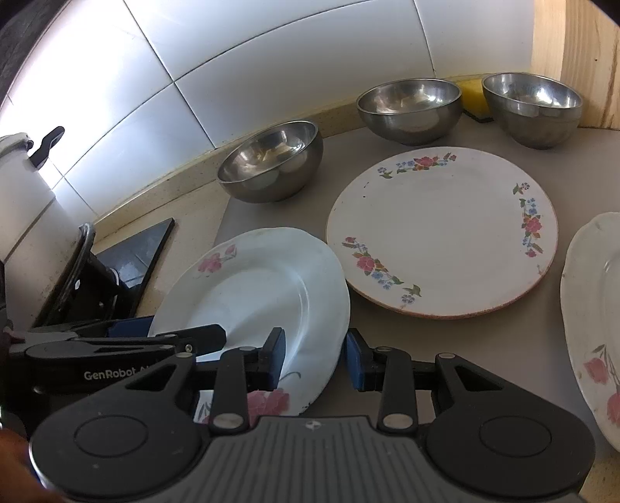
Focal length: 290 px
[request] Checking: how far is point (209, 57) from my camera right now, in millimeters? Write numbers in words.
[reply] two hundred seventy-four millimetres
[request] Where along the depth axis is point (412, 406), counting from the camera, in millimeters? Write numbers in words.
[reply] sixty-one millimetres
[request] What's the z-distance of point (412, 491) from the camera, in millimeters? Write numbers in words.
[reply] thirty-five millimetres
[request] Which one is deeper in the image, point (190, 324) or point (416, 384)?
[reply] point (190, 324)
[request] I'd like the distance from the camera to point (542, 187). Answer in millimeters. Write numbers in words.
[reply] one hundred seventy-five millimetres
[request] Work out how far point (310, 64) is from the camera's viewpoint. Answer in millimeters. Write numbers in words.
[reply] two hundred eighty-nine millimetres
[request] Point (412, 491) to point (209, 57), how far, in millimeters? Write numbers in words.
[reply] four hundred eleven millimetres
